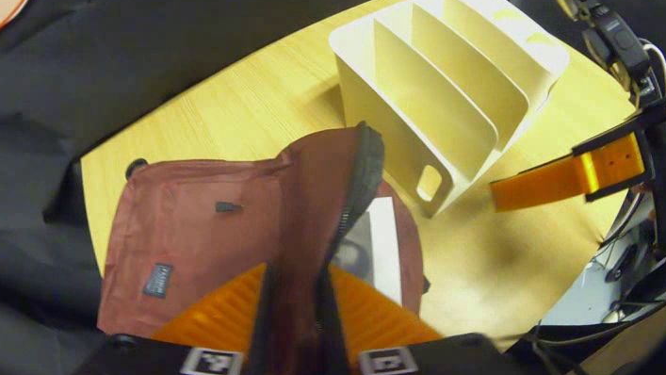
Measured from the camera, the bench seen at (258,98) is 20.8 inches away.
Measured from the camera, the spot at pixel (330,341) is 3.3 inches away.
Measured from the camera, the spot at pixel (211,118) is 20.4 inches away.
